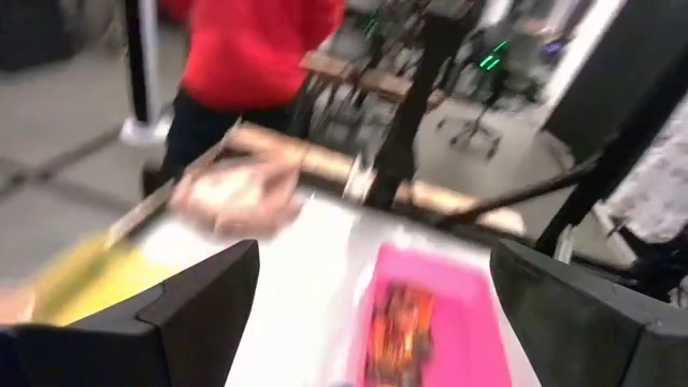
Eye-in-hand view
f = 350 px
Of point (43, 117) and the pinkish cloth at (232, 194), the one sitting further away is point (43, 117).
Comparing how far the pink tray at (452, 290) and the packets at (399, 321) are from the camera, the nearer is the packets.
The depth of point (406, 97) is 62.5 centimetres.
The pinkish cloth at (232, 194) lies at a distance from the pink tray at (452, 290) of about 41.9 centimetres.
The range from the camera to point (431, 343) is 51.1 centimetres.
In this image, the depth of point (414, 235) is roughly 72.9 centimetres.
Of point (596, 288) and point (562, 203), the one with the larger depth is point (562, 203).
In camera coordinates, point (327, 99) has a depth of 285.4 centimetres.
